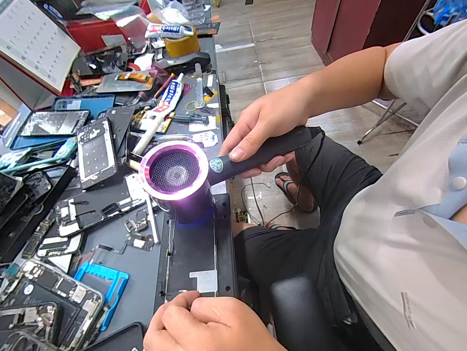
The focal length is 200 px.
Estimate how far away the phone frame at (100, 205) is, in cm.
35.5
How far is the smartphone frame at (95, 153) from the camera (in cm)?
39.8
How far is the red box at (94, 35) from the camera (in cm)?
57.9
